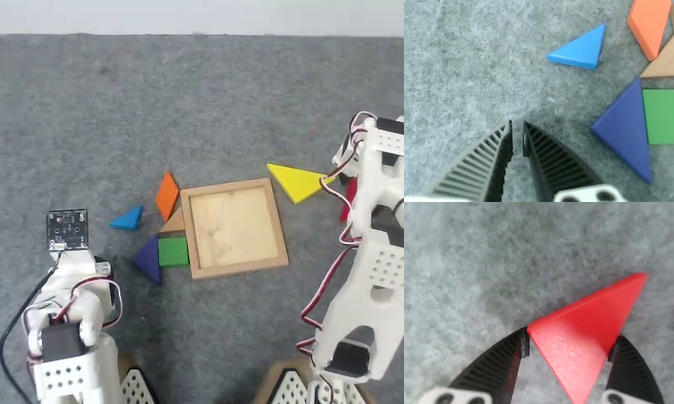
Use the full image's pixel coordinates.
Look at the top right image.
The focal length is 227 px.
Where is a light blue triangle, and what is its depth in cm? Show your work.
Location: (581, 51)
Edge pixels: (575, 39), (591, 69)
Size in pixels = √((591 - 575)² + (69 - 39)²) = 34 px
Actual size ≈ 2.4 cm
Depth = focal length · actual size / size in pixels = 227 · 2.4 / 34 = 16.0 cm
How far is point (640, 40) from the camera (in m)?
0.161
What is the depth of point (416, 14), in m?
0.170
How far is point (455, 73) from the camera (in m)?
0.162
